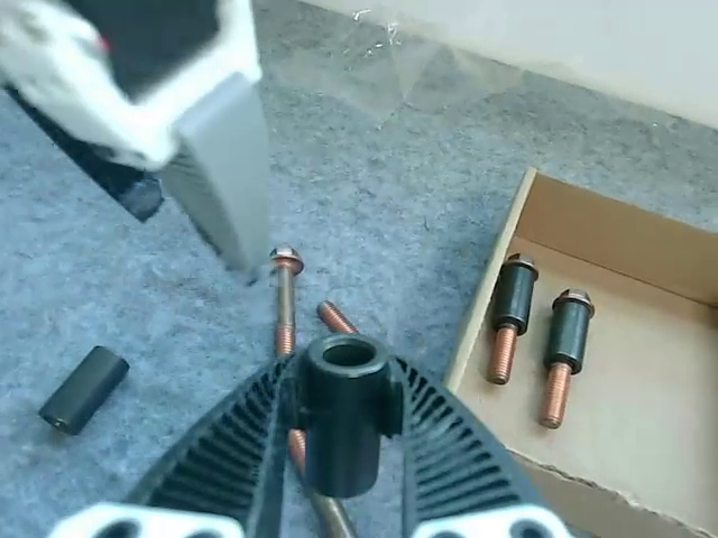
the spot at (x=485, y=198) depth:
33.3 centimetres
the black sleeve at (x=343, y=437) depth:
11.3 centimetres
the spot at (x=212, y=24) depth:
10.5 centimetres
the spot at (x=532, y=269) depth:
27.2 centimetres
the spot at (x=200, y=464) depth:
8.4 centimetres
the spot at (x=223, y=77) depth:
11.1 centimetres
